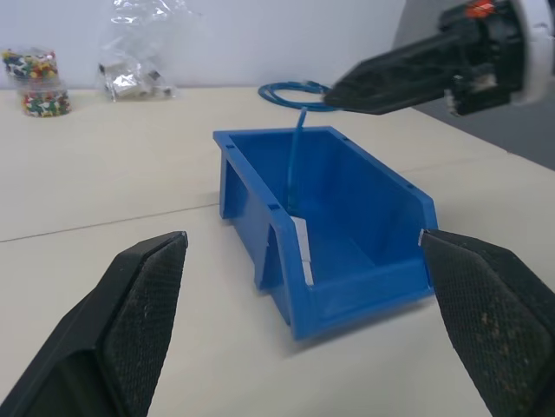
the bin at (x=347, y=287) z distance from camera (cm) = 20.6
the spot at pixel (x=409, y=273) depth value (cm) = 22.3
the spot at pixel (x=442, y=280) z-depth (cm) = 8.9
